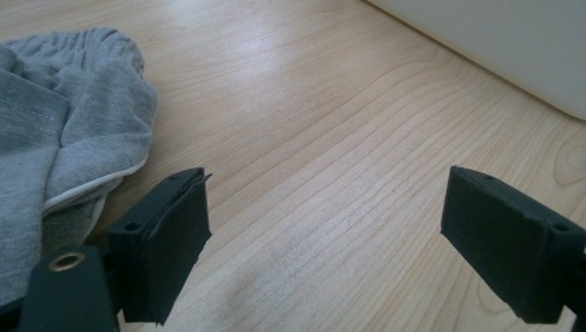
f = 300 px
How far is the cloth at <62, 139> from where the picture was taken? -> 0.135 m
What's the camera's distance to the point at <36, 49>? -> 0.155 m
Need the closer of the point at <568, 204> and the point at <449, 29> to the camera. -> The point at <568, 204>
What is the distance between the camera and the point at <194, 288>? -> 0.135 m
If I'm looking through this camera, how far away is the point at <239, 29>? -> 0.258 m
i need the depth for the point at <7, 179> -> 0.102 m
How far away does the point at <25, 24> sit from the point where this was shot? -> 0.248 m
